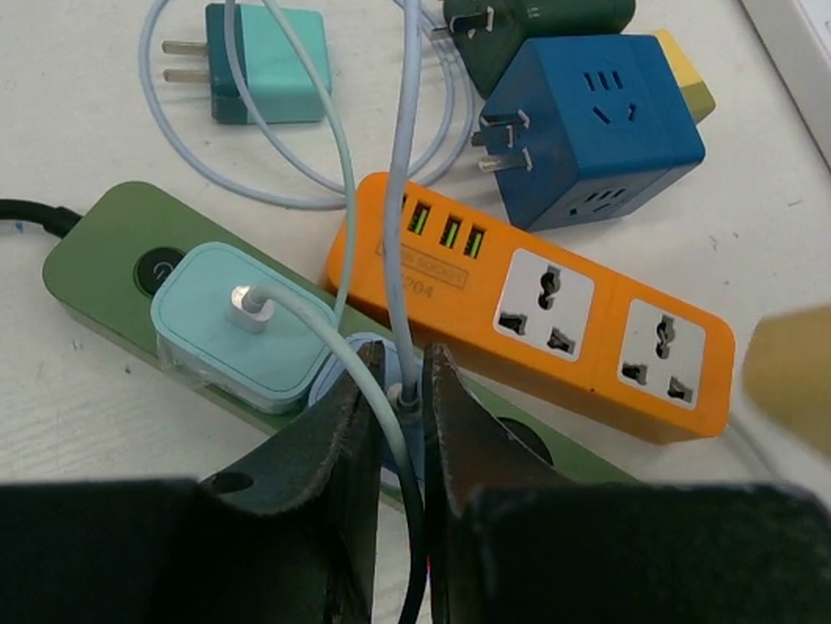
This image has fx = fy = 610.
Moving the orange strip at pixel x=557, y=312 over to the light teal charger at pixel x=231, y=330 requires a horizontal shift in the frame to the left.
The blue cube adapter at pixel x=596, y=124 lies, in relation to the loose teal plug at pixel x=267, y=63, on the right side of it in the image.
If the robot picked up the green strip at pixel x=104, y=250, it would carry it to the loose teal plug at pixel x=267, y=63 by moving it to the right in the frame.
